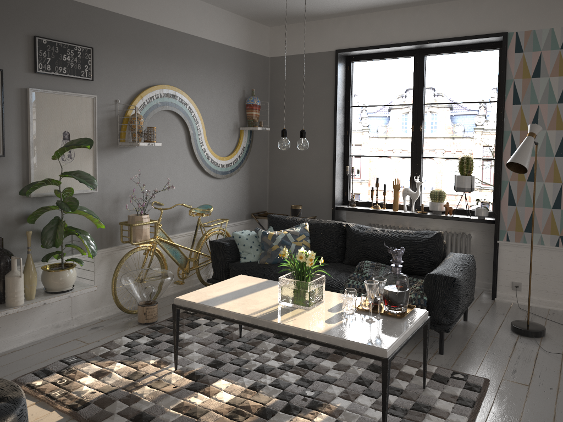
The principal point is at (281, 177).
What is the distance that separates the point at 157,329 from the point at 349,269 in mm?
1702

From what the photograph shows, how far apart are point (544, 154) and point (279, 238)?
2619 mm

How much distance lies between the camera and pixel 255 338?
3.74 meters

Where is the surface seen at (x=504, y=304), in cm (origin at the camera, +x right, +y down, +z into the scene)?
(216, 123, 471)

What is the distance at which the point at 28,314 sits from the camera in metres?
3.65

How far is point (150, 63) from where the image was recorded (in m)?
4.53

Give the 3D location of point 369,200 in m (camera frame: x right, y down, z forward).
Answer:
(6.95, 1.78, 38.53)

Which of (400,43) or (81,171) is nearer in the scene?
(81,171)

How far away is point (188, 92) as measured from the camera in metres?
4.97

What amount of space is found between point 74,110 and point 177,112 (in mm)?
1127

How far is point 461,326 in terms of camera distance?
4091 millimetres

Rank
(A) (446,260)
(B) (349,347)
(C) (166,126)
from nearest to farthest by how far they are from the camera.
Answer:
(B) (349,347), (A) (446,260), (C) (166,126)

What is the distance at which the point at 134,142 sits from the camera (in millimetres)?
4152

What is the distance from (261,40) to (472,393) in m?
4.51

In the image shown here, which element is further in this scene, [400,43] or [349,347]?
[400,43]

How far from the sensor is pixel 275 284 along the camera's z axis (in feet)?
11.4

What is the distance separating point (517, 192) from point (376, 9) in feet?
7.90

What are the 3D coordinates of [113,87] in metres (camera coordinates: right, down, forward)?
(-1.45, -0.78, 4.20)

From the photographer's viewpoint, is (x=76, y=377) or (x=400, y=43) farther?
(x=400, y=43)

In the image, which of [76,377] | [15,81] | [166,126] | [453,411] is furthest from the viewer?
[166,126]

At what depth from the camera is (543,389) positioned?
3.05 m

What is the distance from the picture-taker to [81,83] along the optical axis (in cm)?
393

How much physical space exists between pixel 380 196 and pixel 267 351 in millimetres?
35416
